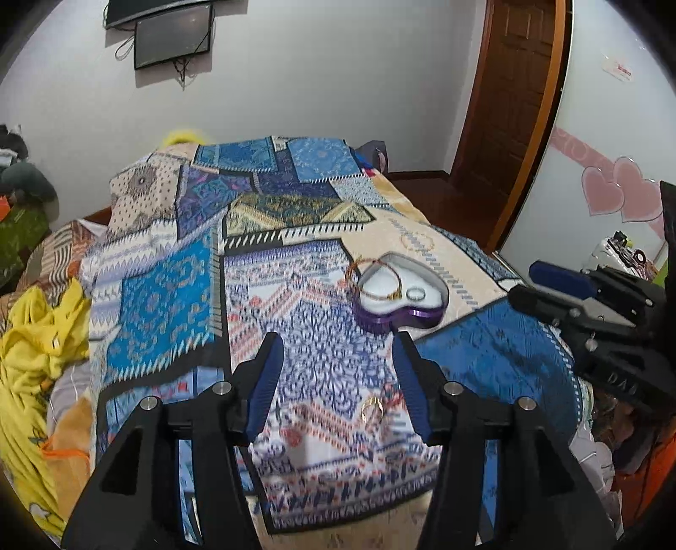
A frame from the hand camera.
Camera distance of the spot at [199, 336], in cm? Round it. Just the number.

22

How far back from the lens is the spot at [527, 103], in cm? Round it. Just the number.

112

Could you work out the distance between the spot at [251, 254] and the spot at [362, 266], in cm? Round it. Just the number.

15

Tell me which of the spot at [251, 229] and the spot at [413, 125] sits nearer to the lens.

spot at [251, 229]

